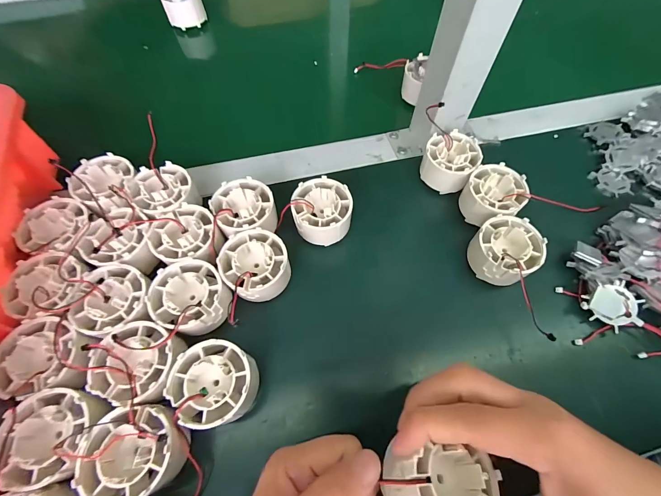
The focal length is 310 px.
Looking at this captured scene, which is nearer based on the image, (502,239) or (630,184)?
(502,239)

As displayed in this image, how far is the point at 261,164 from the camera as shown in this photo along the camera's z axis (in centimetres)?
32.9

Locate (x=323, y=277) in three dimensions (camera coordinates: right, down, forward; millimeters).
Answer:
(-5, 27, 286)

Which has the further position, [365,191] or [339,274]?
[365,191]

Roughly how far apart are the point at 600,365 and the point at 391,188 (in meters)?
0.23

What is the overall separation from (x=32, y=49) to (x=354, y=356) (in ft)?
3.31

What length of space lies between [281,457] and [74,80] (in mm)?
1089

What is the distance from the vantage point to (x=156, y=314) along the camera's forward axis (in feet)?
0.76

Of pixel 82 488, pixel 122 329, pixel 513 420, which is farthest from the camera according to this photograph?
pixel 122 329

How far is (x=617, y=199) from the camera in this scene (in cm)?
31.0

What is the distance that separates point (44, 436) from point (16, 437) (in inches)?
0.55

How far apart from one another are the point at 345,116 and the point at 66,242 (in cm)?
67.6

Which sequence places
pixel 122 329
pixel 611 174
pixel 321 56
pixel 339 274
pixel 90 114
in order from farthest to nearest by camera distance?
pixel 90 114
pixel 321 56
pixel 611 174
pixel 339 274
pixel 122 329

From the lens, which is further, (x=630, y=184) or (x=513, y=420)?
(x=630, y=184)

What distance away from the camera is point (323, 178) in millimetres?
277

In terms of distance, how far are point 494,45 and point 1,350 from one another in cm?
42.0

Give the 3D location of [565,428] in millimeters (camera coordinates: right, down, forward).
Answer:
(110, 84, 143)

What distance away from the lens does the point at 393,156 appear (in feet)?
1.11

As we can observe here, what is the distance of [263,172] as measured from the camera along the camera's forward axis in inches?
12.82

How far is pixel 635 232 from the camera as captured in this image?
0.858 feet

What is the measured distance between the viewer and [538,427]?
142 mm

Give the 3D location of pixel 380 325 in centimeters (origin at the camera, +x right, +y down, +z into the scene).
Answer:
(4.6, 7.1, 28.8)

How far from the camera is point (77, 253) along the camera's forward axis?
0.25 metres
